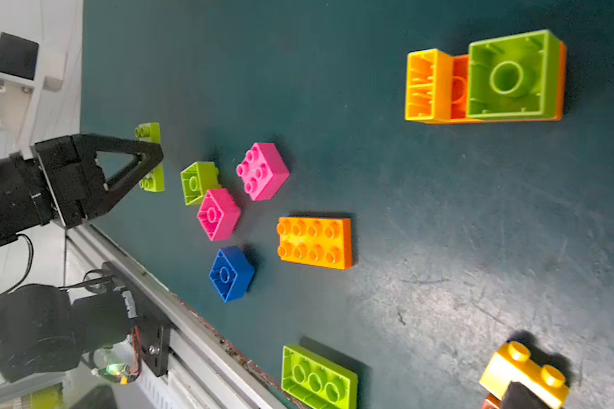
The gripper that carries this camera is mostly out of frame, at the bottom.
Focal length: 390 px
Give the straight-line distance between the orange brick located at 316,241 and the tool tip. Answer: about 7.3 inches
Let me know if the oblong yellow plastic lego brick located at 512,366 or the lime green brick located at 200,174 is nearer to the fingertips. Answer: the oblong yellow plastic lego brick
